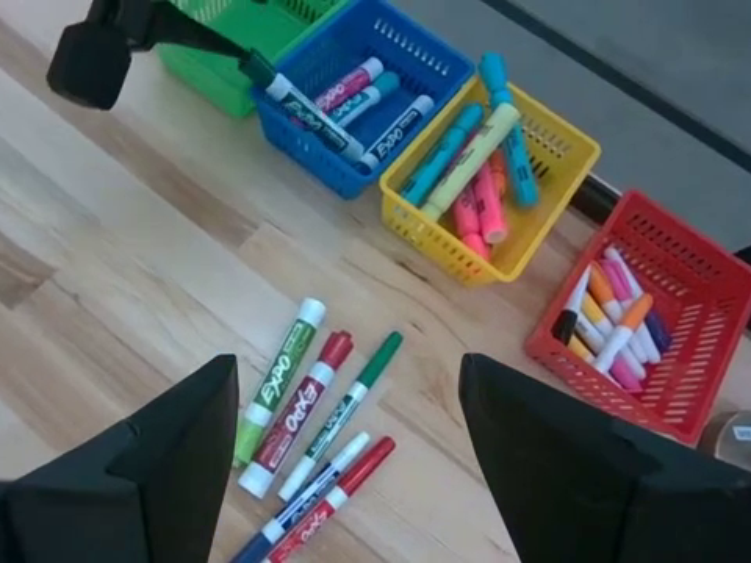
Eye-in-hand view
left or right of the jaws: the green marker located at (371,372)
I'm going with right.
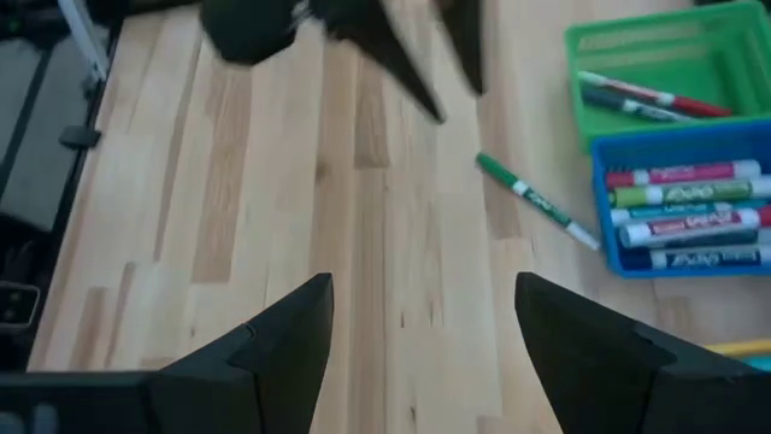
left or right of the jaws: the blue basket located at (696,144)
I'm going with right.
